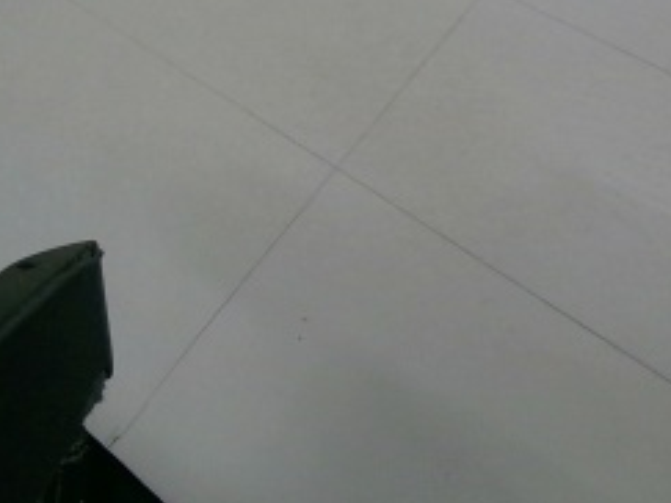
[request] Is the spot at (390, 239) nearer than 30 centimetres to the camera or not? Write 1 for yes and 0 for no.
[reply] 1
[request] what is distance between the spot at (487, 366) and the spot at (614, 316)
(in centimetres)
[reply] I'd say 4.0 centimetres.
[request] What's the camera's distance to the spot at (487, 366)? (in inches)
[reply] Around 6.8 inches.
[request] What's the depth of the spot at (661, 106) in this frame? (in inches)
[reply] I'd say 7.7 inches.
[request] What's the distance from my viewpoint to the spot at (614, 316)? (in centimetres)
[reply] Around 17.3 centimetres.
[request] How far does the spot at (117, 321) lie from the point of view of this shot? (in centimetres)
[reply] Approximately 18.6 centimetres.
